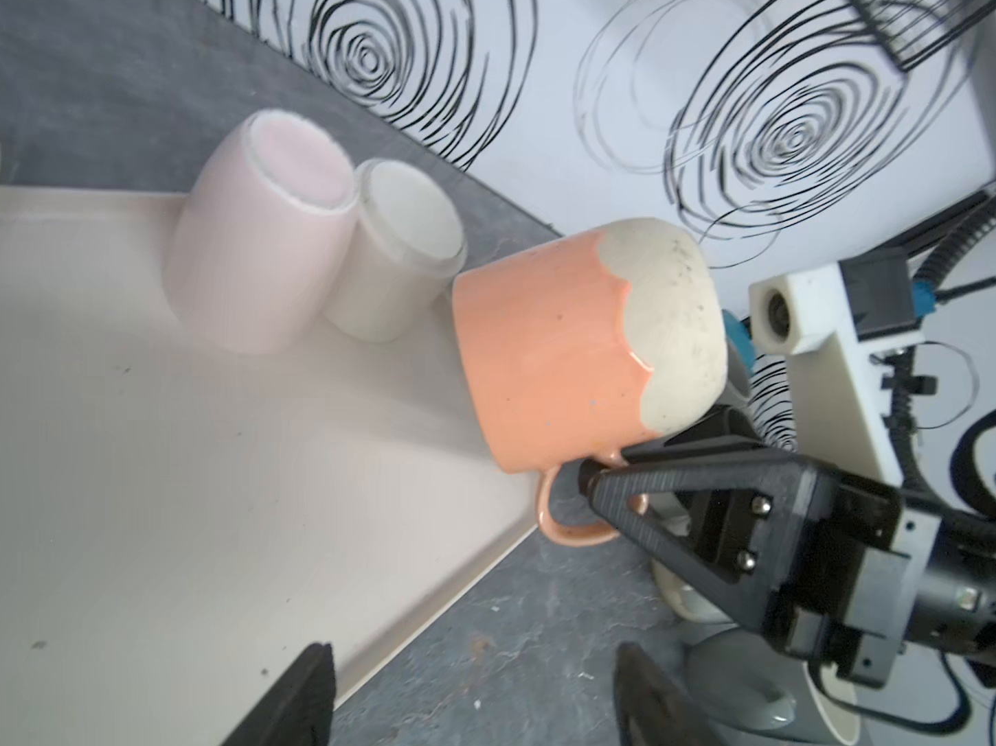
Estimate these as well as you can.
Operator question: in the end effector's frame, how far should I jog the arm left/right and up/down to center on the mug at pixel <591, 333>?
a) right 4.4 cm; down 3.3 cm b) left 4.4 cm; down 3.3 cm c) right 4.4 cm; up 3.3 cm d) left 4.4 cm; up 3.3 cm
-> c
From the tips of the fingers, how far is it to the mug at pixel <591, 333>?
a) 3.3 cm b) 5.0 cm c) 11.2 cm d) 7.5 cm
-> c
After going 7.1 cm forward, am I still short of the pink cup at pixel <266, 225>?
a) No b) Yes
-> b
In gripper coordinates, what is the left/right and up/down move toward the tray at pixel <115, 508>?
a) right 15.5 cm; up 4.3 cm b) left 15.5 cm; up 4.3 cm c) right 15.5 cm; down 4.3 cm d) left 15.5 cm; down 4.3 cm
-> d
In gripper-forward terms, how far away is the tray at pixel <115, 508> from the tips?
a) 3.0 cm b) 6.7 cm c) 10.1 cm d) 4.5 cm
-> c
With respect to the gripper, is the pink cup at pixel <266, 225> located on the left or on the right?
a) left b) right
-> a
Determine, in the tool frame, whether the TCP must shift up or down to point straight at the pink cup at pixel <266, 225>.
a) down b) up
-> b
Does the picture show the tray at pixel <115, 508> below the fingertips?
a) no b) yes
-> a
